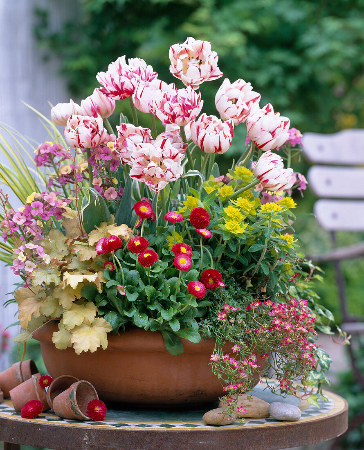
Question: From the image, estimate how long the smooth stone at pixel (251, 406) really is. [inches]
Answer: 2.7

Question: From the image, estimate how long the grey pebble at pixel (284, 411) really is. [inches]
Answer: 1.8

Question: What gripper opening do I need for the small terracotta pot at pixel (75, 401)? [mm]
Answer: 61

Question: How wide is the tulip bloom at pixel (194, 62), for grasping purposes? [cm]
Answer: 8.6

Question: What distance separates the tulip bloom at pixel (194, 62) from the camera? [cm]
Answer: 106.2

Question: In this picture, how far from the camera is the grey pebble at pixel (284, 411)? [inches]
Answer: 38.7

